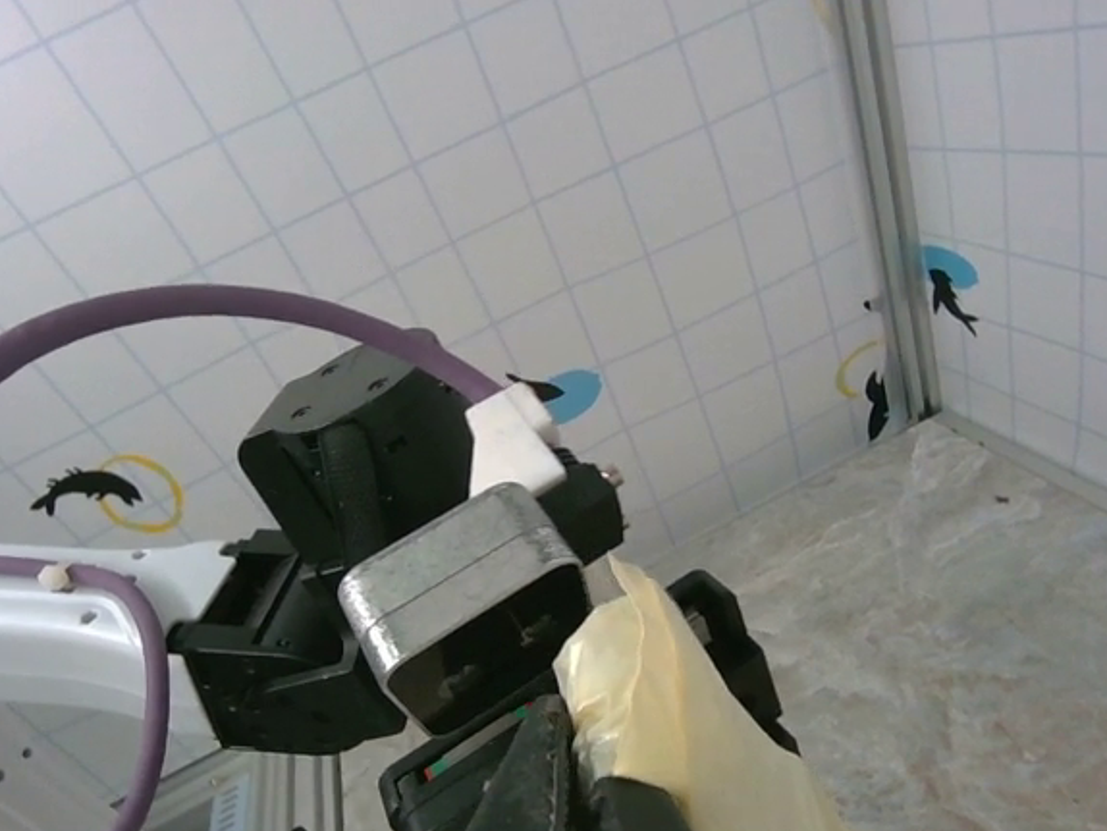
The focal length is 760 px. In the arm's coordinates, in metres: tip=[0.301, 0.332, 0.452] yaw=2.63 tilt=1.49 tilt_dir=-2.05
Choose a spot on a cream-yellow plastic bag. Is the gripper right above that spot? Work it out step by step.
Cream-yellow plastic bag: pixel (656, 714)
Spot straight below the gripper: below the image
Gap right in the image ≈ 0.014 m
Gap up in the image ≈ -0.015 m, after correcting for the viewing angle (in raw pixels, the point is above the landing spot)
Image right, in the arm's axes = (cos(yaw), sin(yaw)) = (cos(2.63), sin(2.63)) = (-0.872, 0.490)
Image up, in the arm's axes = (-sin(yaw), cos(yaw)) = (-0.490, -0.872)
Move = gap right × image right + gap up × image up = 0.014 × (-0.872, 0.490) + (-0.015) × (-0.490, -0.872) = (-0.005, 0.020) m
Goal = tip + move = (0.301, 0.332) + (-0.005, 0.020) = (0.296, 0.352) m
Distance to move = √((-0.005)² + 0.020²) = 0.021 m
Lined up (within 0.02 m)? 0.021 ≥ 0.02, so no
